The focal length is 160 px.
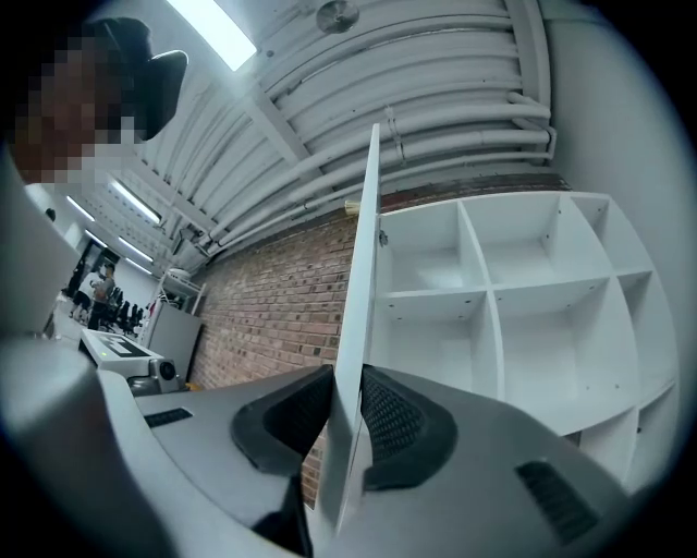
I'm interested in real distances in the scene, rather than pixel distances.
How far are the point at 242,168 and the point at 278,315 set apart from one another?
156.5 cm

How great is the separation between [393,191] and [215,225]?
2625 mm

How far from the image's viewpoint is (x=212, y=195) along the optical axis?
162.6cm

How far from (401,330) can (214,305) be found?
6.867ft

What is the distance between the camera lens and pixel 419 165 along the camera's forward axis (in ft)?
2.91

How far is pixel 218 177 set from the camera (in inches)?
54.79

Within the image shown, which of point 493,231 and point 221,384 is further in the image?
point 221,384

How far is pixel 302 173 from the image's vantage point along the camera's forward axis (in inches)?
40.18

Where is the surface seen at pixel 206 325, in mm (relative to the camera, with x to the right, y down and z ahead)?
(-1660, 502, 1521)

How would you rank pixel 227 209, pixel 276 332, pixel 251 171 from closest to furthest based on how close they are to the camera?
pixel 276 332
pixel 251 171
pixel 227 209

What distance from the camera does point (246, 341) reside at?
3.452 feet

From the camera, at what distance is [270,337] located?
3.151ft

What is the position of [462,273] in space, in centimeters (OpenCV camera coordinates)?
(41.5, -3.3, 53.8)

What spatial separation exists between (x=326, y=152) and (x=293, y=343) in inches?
46.36

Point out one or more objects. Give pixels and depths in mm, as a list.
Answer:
- red brick wall (273, 295): 1139 mm

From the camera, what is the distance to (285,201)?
1.24m

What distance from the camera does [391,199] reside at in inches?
42.36
